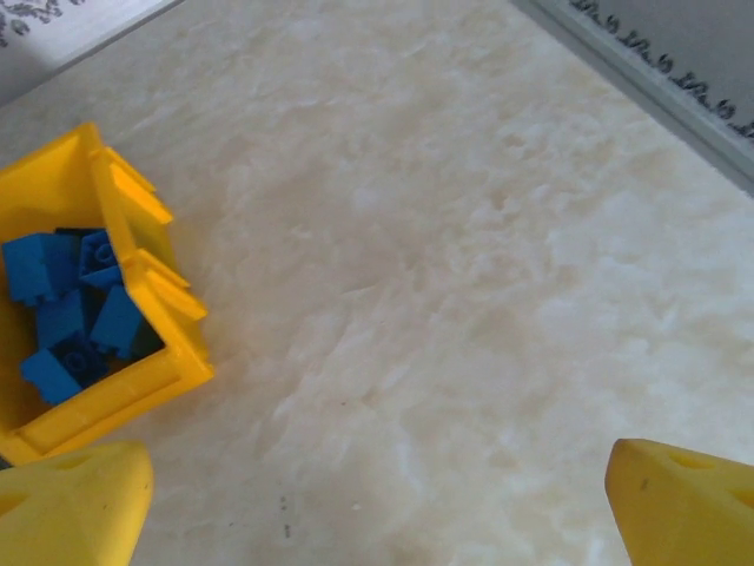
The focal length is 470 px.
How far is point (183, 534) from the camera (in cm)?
26.0
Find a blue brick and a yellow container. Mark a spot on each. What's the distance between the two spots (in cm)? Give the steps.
Blue brick: at (40, 260), depth ~ 28.7 cm
Yellow container: at (77, 183), depth ~ 31.8 cm
Offset across the image ~ 5.5 cm
Depth offset = 31.8 - 28.7 = 3.1 cm
Total distance = sqrt(offset across the image**2 + depth offset**2) = sqrt(5.5**2 + 3.1**2) = 6.3 cm
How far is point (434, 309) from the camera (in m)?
0.28
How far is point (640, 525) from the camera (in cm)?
8.4
